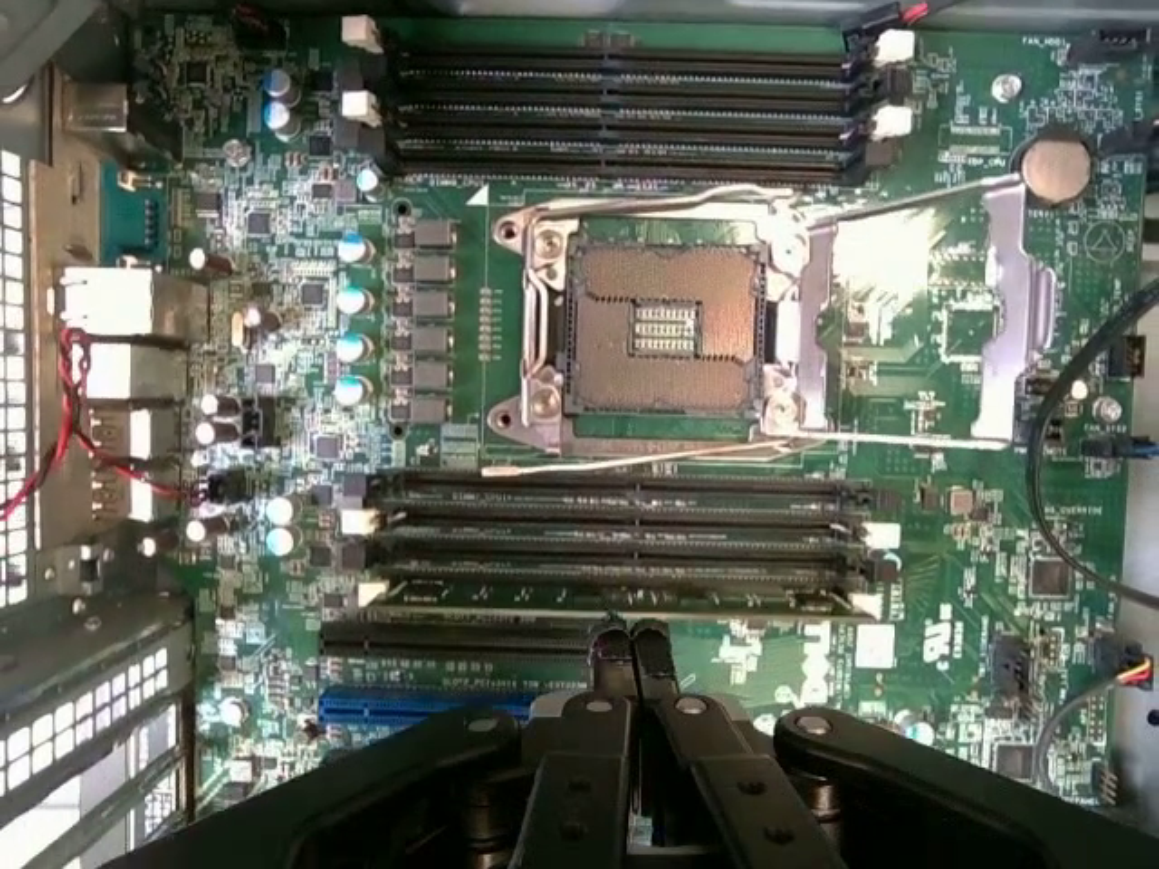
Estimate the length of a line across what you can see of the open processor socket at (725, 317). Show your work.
Actual span ≈ 13.2 cm
Edges: (524, 321), (1052, 311)
Span in the image = √((1052 − 524)² + (321 − 311)²) = 528 px
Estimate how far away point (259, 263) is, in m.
0.215
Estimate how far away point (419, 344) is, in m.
0.208
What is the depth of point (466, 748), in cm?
9.4
